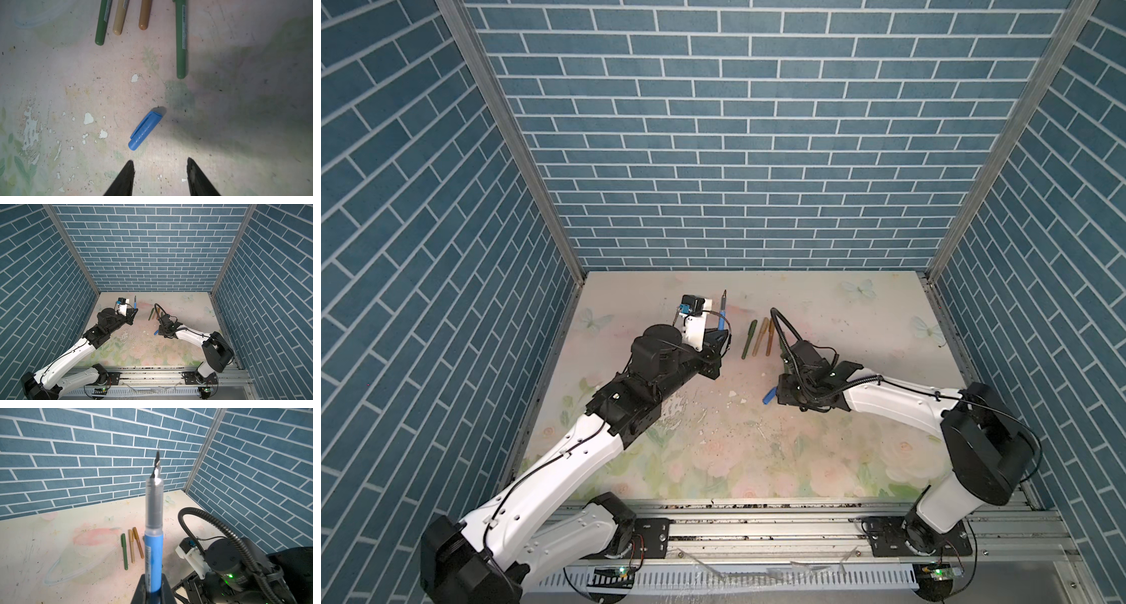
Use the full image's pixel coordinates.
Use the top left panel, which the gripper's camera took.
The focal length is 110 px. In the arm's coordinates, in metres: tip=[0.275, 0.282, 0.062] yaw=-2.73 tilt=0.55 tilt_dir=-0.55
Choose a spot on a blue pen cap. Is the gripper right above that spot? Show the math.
Blue pen cap: at (145, 130)
Going straight down, the gripper lands at: (170, 144)
Gap right in the picture: about -0.029 m
Gap up in the picture: about 0.016 m
Picture right, in the arm's axes = (cos(yaw), sin(yaw)) = (cos(-2.73), sin(-2.73)) = (-0.916, -0.400)
Picture up, in the arm's axes = (-sin(yaw), cos(yaw)) = (0.400, -0.916)
Move = gap right * picture right + gap up * picture up = -0.029 * (-0.916, -0.400) + 0.016 * (0.400, -0.916) = (0.033, -0.003) m
Target = tip + move = (0.275, 0.282) + (0.033, -0.003) = (0.308, 0.279) m
Length of the move = sqrt(0.033^2 + (-0.003)^2) = 0.033 m
Lined up (within 0.02 m)? 0.033 >= 0.02, so no
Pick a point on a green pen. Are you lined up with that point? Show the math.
Green pen: at (181, 42)
Going straight down, the gripper lands at: (170, 144)
Gap right in the picture: about 0.015 m
Gap up in the picture: about 0.111 m
Picture right, in the arm's axes = (cos(yaw), sin(yaw)) = (cos(-2.73), sin(-2.73)) = (-0.916, -0.400)
Picture up, in the arm's axes = (-sin(yaw), cos(yaw)) = (0.400, -0.916)
Move = gap right * picture right + gap up * picture up = 0.015 * (-0.916, -0.400) + 0.111 * (0.400, -0.916) = (0.031, -0.108) m
Target = tip + move = (0.275, 0.282) + (0.031, -0.108) = (0.306, 0.174) m
Length of the move = sqrt(0.031^2 + (-0.108)^2) = 0.112 m
Lined up (within 0.02 m)? 0.112 >= 0.02, so no
